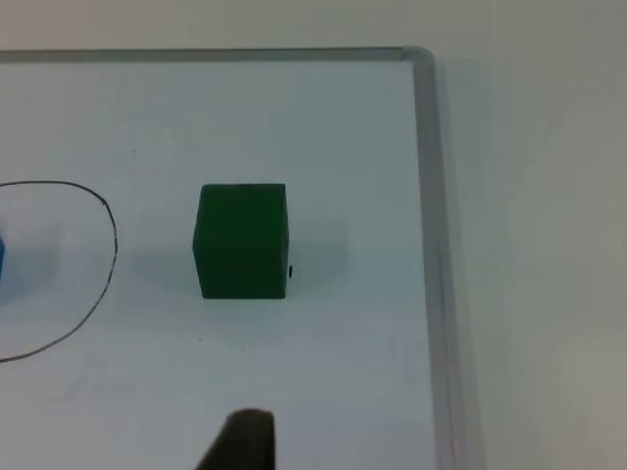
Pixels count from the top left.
Prompt: How far apart, point to point, are the spot at pixel (488,455) and the green cube seen at (242,242) in millimetres?
Response: approx 168 millimetres

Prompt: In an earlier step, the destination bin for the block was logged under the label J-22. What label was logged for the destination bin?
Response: J-22

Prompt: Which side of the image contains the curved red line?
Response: The curved line is on the left, but it is black, not red.

Prompt: which is deeper the green cube seen at (242,242) or the spot at pixel (383,179)
Response: The spot at pixel (383,179), I'd say.

Prompt: What's the range from the camera to the spot at pixel (541,30) in millimetres?
Response: The depth is 624 millimetres.

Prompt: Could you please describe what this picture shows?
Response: The picture shows a green cube on a white board with a grey border, beside a curved black line and a partly visible blue object at the left edge, with a dark blurred shape at the bottom.

Prompt: The spot at pixel (488,455) vs the spot at pixel (167,266): is the first one nearer the camera?
Response: Yes

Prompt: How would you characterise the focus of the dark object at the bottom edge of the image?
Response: Blurred and out of focus

